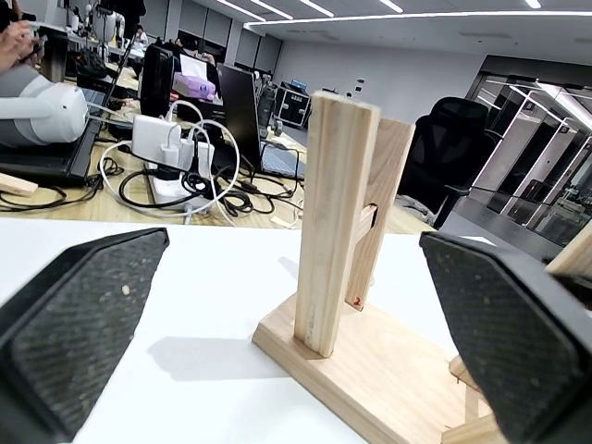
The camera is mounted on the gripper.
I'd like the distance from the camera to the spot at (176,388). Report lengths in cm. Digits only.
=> 22
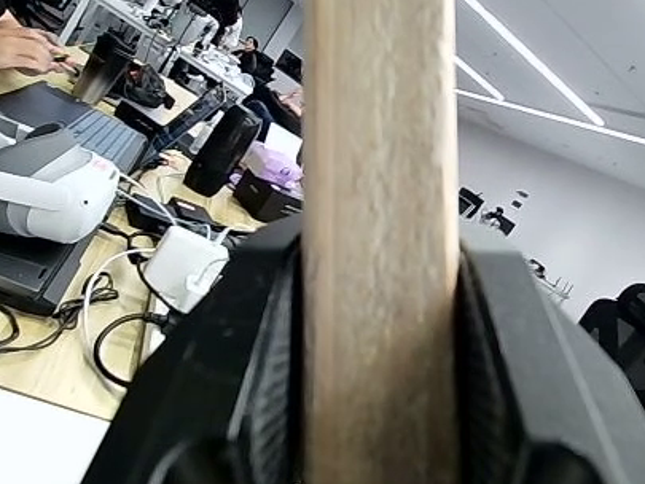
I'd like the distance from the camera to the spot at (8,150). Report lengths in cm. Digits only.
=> 52
